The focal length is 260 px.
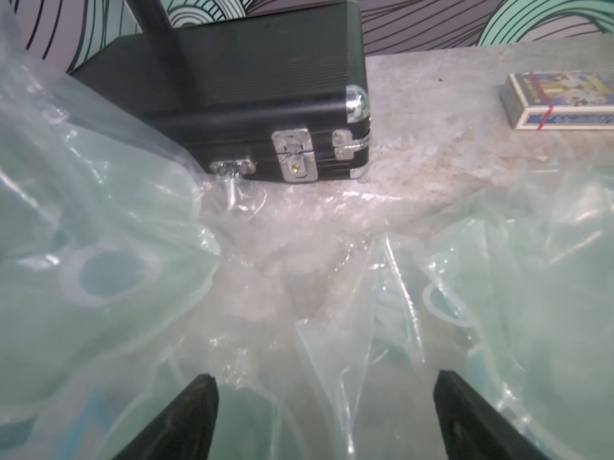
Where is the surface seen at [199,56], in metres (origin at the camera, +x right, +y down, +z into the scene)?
(-0.104, -0.159, 0.264)

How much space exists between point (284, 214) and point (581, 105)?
253 mm

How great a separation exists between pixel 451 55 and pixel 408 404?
0.373 m

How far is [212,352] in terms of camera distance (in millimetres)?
148

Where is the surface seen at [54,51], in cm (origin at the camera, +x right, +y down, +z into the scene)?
(-26.1, -17.4, 29.2)

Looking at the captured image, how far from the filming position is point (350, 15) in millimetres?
253

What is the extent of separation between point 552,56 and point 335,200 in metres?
0.312

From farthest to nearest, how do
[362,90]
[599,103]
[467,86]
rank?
[467,86], [599,103], [362,90]

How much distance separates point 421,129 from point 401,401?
0.215 meters

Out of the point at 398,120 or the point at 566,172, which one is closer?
the point at 566,172

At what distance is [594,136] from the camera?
0.644ft

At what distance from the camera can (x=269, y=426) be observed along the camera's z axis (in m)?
0.122

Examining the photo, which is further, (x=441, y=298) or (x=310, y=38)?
(x=310, y=38)

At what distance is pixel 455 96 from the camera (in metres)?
0.261

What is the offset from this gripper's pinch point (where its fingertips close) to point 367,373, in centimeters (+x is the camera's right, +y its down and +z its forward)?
(2.3, 1.6, 3.2)

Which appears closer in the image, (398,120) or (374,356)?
(374,356)

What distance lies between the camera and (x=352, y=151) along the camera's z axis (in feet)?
0.606

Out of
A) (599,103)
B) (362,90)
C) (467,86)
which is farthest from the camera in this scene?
(467,86)

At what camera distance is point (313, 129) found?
0.582 ft

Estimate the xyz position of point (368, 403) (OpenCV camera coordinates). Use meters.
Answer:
(0.030, 0.077, 0.119)

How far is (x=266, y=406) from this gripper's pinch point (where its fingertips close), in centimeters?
5.2

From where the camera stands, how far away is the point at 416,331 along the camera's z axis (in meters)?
0.133

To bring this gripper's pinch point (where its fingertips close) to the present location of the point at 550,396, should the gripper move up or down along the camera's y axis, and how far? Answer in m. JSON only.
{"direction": "down", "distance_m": 0.018}

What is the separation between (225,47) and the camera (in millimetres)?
267

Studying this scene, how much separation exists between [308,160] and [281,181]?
0.035 m

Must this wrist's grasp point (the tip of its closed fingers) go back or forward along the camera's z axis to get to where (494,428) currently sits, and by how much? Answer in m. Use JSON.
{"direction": "back", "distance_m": 0.032}

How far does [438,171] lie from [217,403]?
20.4 cm
